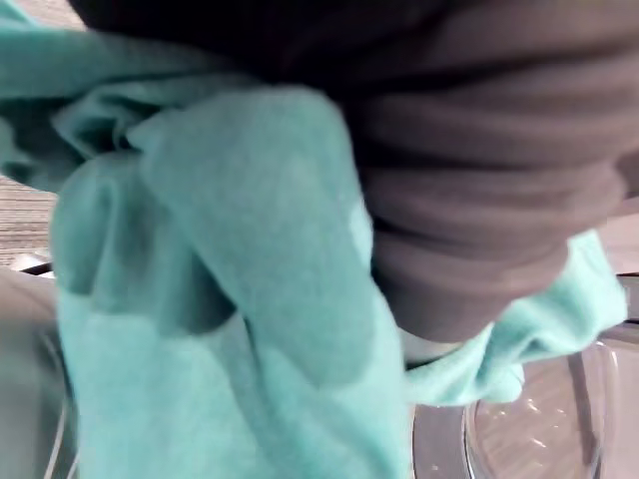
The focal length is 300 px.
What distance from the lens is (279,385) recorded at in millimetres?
65

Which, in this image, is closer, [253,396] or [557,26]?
[557,26]

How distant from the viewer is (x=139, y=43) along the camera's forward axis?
6.1 cm

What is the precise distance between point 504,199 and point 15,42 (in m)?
0.107

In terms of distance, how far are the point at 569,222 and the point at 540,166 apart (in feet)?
0.059

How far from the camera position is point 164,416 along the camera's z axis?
0.067m

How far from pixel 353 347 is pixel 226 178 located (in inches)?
1.65

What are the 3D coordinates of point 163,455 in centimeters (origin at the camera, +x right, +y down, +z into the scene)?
(-3.8, 4.7, 6.9)

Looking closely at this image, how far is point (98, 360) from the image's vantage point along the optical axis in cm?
6.8

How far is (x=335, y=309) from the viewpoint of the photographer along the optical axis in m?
0.060

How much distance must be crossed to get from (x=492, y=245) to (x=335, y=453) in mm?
59

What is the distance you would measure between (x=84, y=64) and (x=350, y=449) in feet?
0.333

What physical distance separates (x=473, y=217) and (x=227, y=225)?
5.0cm

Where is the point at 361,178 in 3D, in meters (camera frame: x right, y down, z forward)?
(0.007, -0.015, 0.065)

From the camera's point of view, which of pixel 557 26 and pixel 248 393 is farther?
pixel 248 393

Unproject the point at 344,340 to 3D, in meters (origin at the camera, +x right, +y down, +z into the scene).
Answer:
(0.004, 0.019, 0.062)

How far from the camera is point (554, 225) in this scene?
0.064 meters

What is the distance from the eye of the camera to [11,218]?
598mm

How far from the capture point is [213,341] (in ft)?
0.216

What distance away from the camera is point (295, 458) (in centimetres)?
6.9
